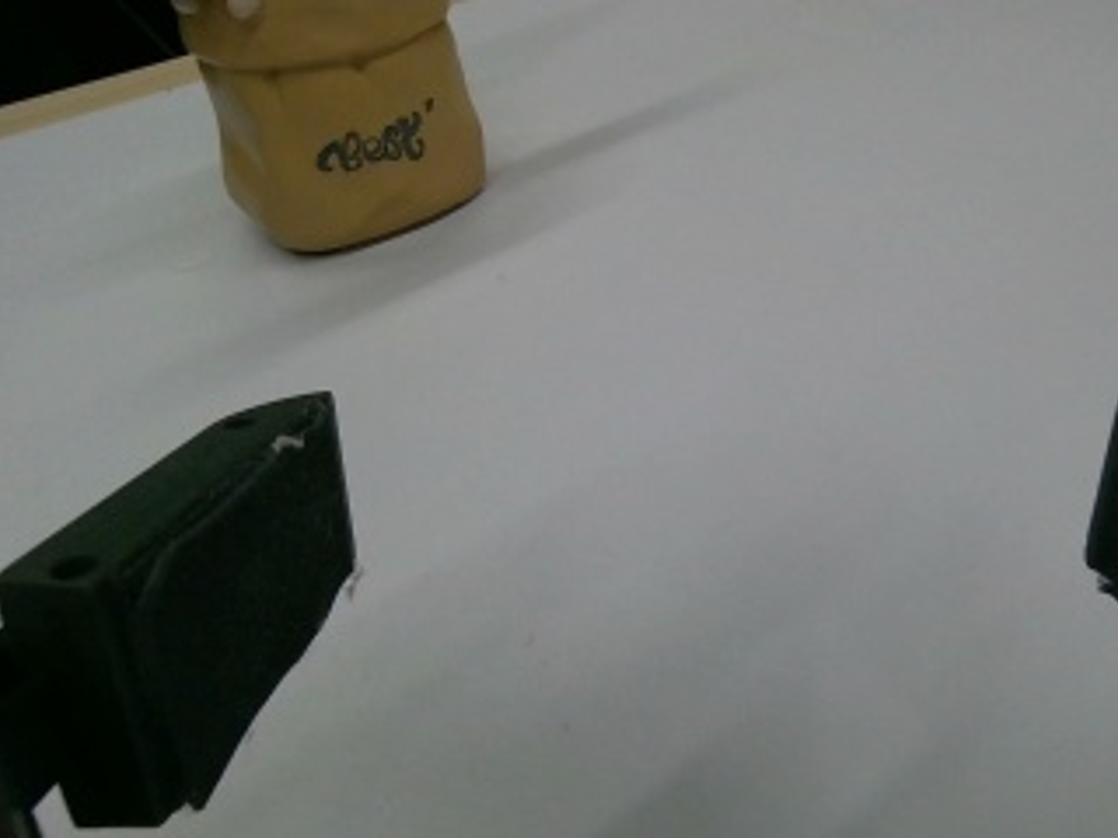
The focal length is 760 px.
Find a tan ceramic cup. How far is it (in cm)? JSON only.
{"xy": [344, 113], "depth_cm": 21.7}
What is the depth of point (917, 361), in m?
0.20
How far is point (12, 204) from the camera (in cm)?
28.0
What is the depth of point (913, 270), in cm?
22.6
